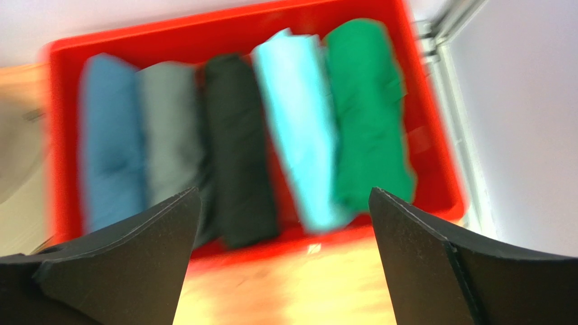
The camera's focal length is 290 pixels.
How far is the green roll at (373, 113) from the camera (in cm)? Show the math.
Physical span ≈ 7.9 cm
Edge pixels: (335, 116), (401, 112)
Apparent span = √((401 − 335)² + (116 − 112)²) = 66 px
Depth = focal length × physical span / apparent span = 290 × 7.9 / 66 = 34.7 cm
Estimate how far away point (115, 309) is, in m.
0.077
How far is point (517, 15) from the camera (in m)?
0.334
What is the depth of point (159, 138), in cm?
34.0
